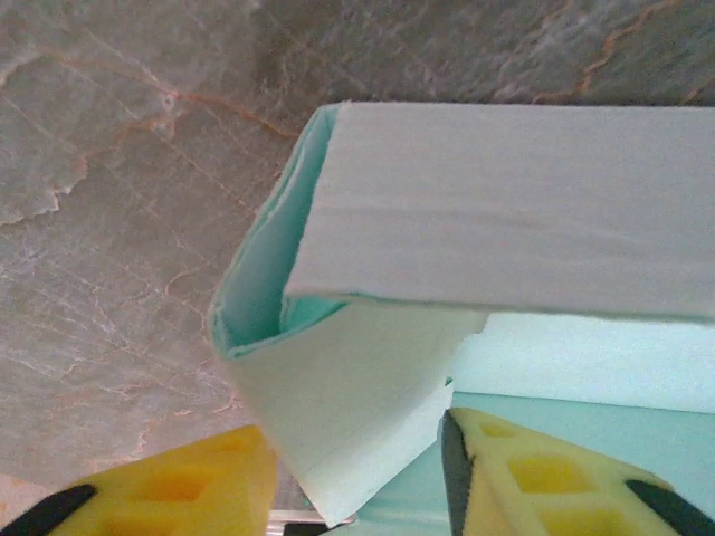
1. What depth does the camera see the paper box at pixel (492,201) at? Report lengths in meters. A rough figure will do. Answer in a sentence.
Looking through the camera, the paper box at pixel (492,201) is about 0.05m away.
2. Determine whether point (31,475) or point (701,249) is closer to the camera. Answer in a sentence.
Between point (31,475) and point (701,249), the lens is nearest to point (701,249).
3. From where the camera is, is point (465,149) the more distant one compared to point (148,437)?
Nope
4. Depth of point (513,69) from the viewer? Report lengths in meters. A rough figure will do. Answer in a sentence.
Along the camera's viewing axis, point (513,69) is 0.06m out.
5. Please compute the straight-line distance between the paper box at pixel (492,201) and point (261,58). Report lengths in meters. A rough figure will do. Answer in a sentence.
The actual distance between the paper box at pixel (492,201) and point (261,58) is close to 0.04m.
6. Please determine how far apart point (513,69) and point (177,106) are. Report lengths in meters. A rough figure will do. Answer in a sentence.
The distance of point (513,69) from point (177,106) is about 0.05m.
